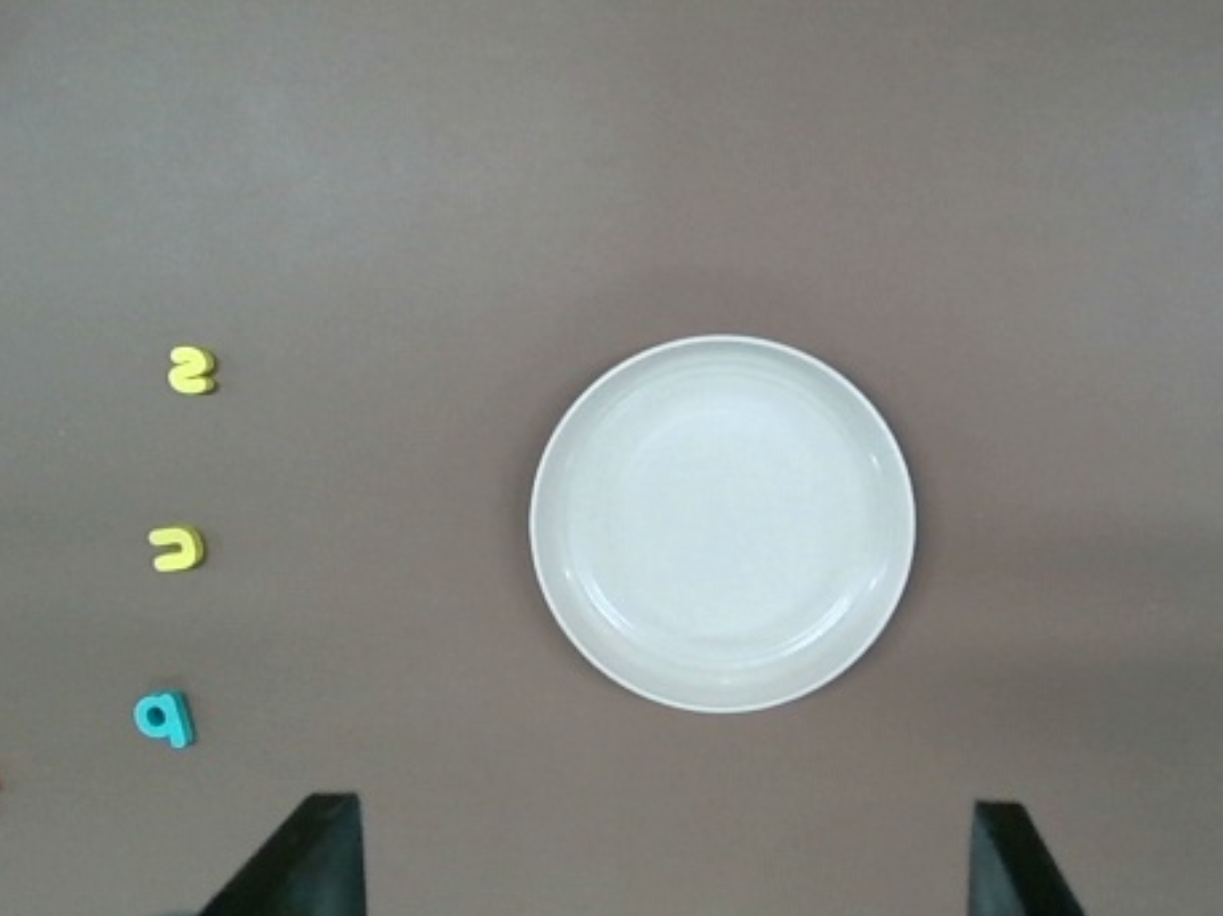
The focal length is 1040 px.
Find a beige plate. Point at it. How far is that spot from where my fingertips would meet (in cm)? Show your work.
Where the fingertips would meet: at (675, 823), depth: about 16.4 cm
Beige plate: at (724, 527), depth: about 55.1 cm
Ahead = object depth - fingertip depth = 55.1 - 16.4 = 38.7 cm
Right of the fingertips: about 0.1 cm
Down from the fingertips: about -1.7 cm
Straight-line distance = sqrt(ahead^2 + right^2 + down^2) = sqrt(38.7^2 + 0.1^2 + (-1.7)^2) = 38.7 cm
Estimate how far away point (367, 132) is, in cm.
53.2
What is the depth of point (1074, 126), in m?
0.527
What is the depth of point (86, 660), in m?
0.572
